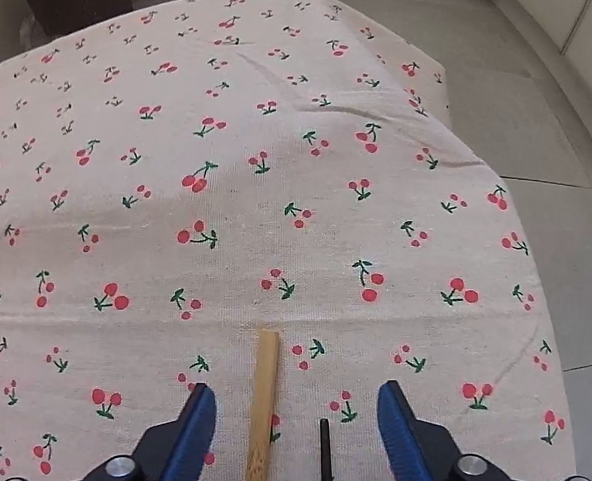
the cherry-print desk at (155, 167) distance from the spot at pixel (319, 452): 14.6 cm
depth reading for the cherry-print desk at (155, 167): 17.7 cm
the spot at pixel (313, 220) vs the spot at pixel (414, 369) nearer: the spot at pixel (414, 369)
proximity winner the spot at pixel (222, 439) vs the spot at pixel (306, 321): the spot at pixel (222, 439)
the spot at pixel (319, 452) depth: 12.4 cm
